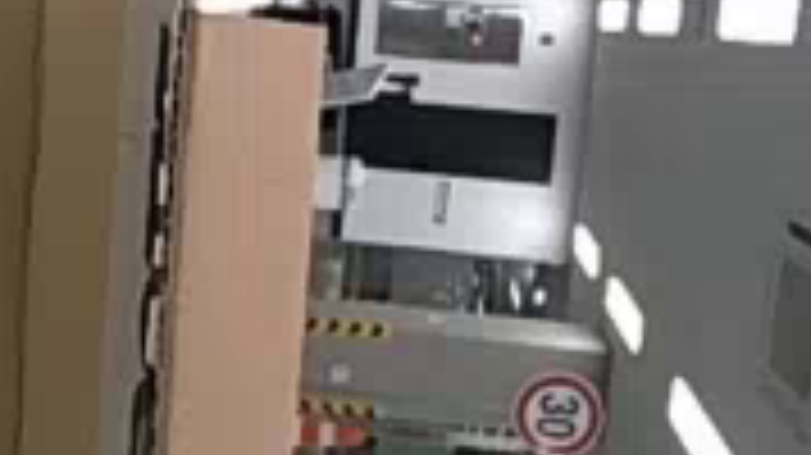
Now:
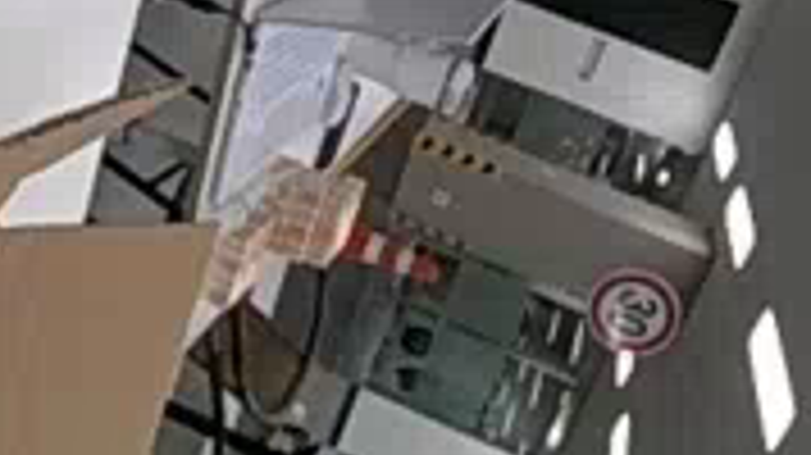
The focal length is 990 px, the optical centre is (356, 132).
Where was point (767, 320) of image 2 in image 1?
[679, 388]
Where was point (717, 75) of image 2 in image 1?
[557, 185]
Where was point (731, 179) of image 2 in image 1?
[601, 274]
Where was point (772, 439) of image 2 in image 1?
out of view
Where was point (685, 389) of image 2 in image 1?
out of view
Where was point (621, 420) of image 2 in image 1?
out of view
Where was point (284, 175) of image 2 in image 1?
hidden
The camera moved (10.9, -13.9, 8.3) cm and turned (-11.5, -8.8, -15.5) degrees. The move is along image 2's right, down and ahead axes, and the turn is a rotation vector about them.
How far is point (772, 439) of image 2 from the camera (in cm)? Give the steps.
Match in image 1: out of view, so can't triangulate
Depth ≈ 507.0 cm
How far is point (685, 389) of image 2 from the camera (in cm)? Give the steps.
Match in image 1: out of view, so can't triangulate
Depth ≈ 735.0 cm
